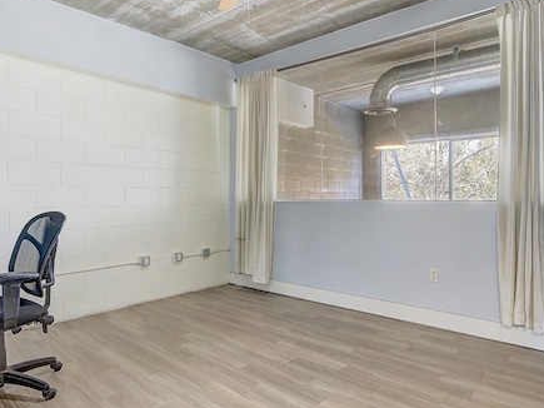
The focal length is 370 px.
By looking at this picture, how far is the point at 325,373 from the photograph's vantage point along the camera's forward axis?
8.28 ft

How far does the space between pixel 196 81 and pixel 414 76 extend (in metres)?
2.48

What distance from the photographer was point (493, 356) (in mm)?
2809

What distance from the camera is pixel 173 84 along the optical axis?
4250 millimetres

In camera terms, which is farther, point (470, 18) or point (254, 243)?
point (254, 243)

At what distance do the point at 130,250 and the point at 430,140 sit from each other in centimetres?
324

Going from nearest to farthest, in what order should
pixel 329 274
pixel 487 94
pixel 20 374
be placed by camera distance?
pixel 20 374 → pixel 487 94 → pixel 329 274

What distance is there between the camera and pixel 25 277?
2.00 metres

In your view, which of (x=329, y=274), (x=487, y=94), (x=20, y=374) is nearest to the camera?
(x=20, y=374)

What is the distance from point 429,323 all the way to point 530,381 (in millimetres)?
1019

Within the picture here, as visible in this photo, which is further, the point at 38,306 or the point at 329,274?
the point at 329,274

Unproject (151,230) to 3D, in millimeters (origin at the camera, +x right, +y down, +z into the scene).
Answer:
(-1380, 302, 4261)

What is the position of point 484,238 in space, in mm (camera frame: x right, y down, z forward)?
(1735, 275, 3139)

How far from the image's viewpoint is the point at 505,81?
292cm

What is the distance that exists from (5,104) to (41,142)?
413 mm

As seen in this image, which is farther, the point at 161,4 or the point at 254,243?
the point at 254,243

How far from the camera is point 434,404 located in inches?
85.2

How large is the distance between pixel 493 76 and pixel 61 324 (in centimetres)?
433

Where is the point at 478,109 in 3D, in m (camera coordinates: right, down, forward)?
(1.74, -0.80, 3.19)

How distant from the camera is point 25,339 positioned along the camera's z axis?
3012 mm

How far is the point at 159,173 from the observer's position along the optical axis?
4.33 m

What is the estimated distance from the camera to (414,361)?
8.96ft

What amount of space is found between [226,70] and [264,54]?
55 cm
